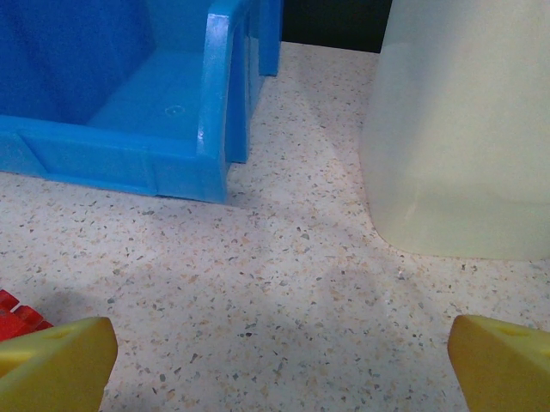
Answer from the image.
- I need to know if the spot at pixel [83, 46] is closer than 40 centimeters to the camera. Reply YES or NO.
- YES
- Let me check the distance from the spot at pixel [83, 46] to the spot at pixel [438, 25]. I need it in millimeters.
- approximately 253 millimeters
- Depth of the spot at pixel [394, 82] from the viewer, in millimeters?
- approximately 177 millimeters
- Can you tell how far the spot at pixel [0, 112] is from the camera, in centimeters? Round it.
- approximately 20 centimeters
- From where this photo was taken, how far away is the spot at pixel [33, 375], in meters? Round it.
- approximately 0.06 meters
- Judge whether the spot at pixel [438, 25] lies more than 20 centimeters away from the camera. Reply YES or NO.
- NO
